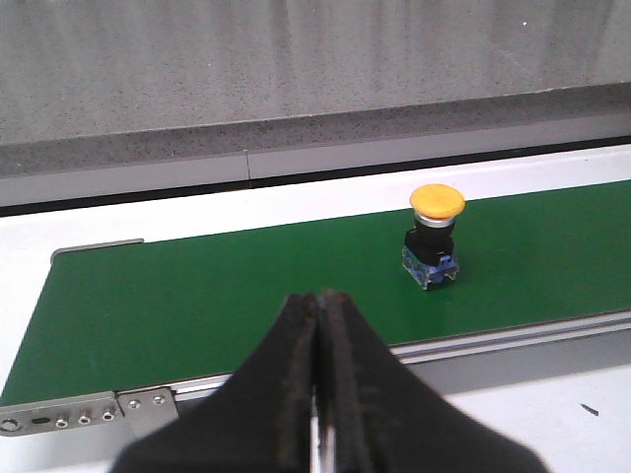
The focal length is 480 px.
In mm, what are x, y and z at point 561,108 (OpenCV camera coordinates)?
(305, -132, 607)

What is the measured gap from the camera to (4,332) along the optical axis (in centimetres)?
44.5

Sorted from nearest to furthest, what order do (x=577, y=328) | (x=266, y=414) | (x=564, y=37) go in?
(x=266, y=414)
(x=577, y=328)
(x=564, y=37)

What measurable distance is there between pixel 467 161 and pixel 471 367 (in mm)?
325

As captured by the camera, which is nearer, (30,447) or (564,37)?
(30,447)

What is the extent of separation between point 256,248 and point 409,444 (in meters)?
0.367

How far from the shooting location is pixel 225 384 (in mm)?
76

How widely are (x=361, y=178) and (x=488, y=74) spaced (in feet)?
0.708

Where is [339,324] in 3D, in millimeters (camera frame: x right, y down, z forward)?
(5, 22, 98)

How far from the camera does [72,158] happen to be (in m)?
0.548

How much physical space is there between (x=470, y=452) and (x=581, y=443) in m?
0.356

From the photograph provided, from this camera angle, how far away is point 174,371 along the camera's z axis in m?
0.326

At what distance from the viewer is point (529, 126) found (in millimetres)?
625

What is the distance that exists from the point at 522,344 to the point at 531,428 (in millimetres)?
62

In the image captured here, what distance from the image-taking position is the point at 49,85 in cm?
65.1

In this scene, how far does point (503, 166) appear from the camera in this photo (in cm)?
63.6

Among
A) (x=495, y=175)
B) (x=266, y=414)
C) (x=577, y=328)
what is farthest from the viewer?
(x=495, y=175)

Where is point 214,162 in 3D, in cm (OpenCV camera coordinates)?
(-12.5, -6.4, 59.1)

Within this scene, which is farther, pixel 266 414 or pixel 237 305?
pixel 237 305

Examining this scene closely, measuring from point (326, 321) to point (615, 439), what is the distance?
350mm

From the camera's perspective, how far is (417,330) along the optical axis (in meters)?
0.344

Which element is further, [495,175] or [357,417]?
[495,175]

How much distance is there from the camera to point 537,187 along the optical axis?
595mm
